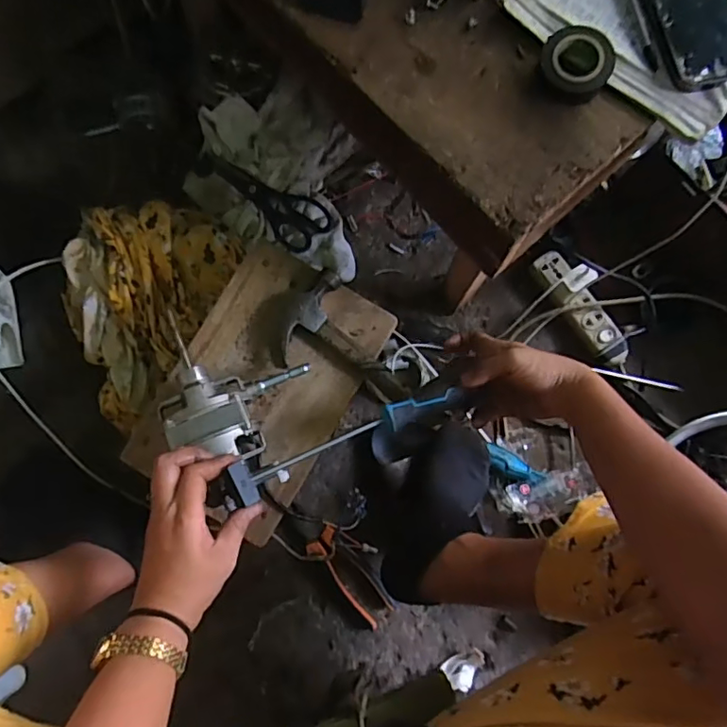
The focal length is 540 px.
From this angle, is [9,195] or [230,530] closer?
[230,530]

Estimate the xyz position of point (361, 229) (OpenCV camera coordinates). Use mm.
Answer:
(-3, -195, 789)

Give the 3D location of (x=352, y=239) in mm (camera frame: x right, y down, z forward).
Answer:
(-16, -180, 784)

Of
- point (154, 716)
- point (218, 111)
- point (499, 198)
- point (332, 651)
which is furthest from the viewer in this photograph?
point (218, 111)

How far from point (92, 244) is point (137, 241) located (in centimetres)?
6.7

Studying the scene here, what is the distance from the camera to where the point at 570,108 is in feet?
1.53

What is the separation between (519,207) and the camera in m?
0.45

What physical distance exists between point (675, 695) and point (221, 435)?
390 mm

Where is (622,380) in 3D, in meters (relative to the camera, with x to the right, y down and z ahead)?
(0.351, 0.024, 0.735)

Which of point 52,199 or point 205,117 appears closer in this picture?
point 205,117

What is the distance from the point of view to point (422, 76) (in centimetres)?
47.0

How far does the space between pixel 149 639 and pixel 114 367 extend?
400 millimetres

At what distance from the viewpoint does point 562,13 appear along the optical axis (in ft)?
1.54

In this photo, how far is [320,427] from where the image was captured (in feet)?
1.91

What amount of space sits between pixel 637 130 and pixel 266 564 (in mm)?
628

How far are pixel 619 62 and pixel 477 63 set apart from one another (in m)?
0.12

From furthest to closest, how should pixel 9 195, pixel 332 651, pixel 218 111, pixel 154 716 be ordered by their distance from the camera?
1. pixel 9 195
2. pixel 218 111
3. pixel 332 651
4. pixel 154 716

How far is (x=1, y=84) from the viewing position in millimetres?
700

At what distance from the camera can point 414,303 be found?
0.77 m

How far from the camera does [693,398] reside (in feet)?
2.54

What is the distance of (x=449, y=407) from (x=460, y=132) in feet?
0.83

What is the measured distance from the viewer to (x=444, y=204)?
49.4 centimetres

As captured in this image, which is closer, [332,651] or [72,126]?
[332,651]
